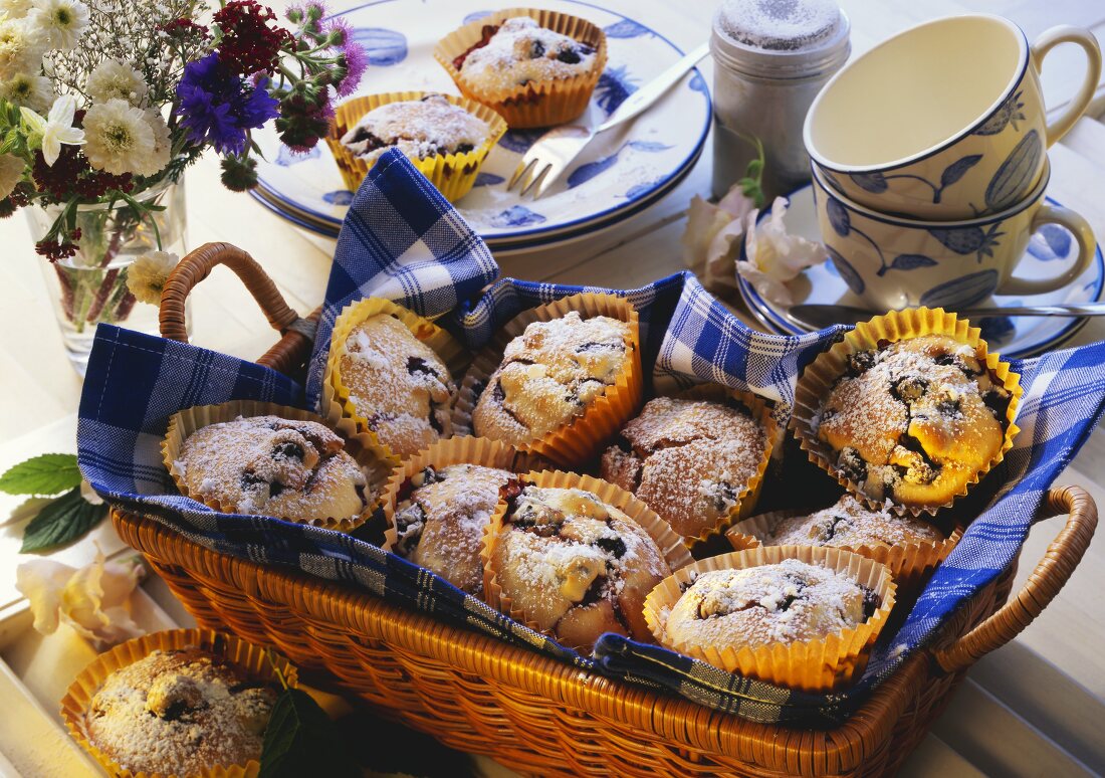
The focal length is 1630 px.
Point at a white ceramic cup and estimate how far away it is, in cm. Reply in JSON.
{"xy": [941, 251], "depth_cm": 63.1}
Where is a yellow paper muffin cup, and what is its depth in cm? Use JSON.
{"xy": [784, 656], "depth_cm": 47.8}
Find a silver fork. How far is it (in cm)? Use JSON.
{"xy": [582, 136], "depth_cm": 78.5}
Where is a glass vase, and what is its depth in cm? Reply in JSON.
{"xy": [107, 264], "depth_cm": 66.7}
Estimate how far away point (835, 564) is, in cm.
52.2
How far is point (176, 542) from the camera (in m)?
0.538
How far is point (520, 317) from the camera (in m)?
0.636
